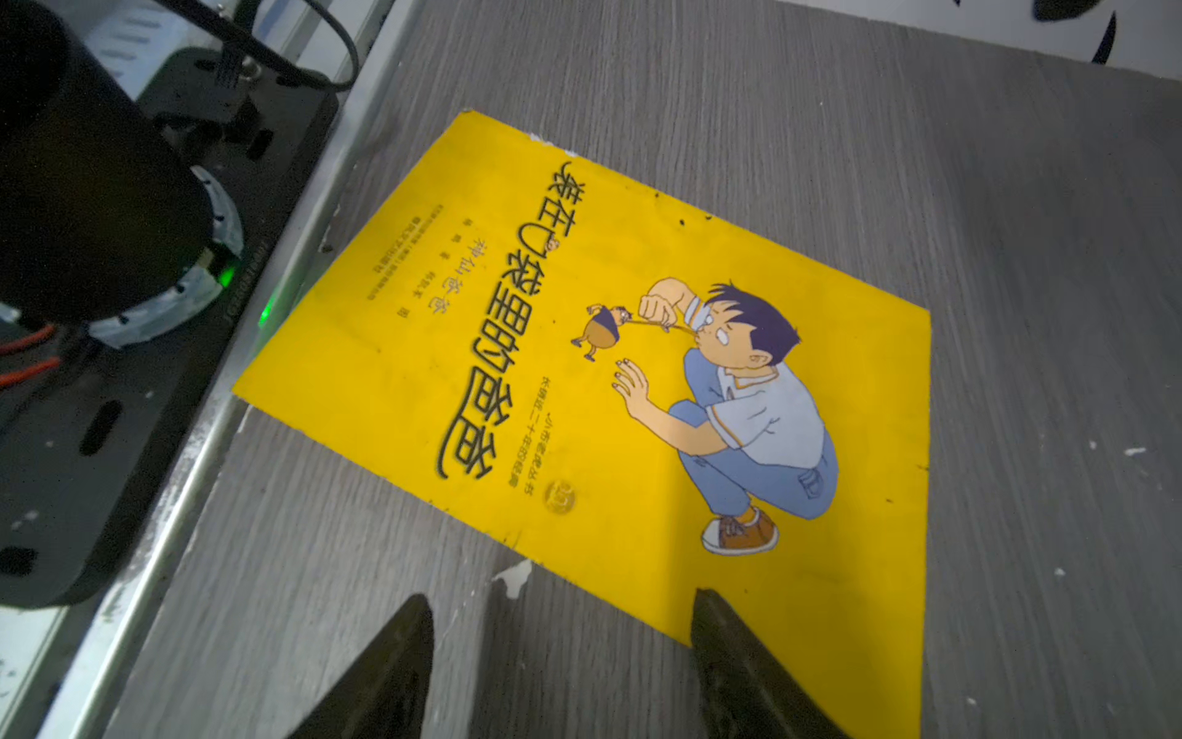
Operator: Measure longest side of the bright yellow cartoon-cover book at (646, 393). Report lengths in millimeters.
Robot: 236 millimetres
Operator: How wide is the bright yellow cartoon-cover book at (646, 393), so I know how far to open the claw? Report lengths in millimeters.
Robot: 155 millimetres
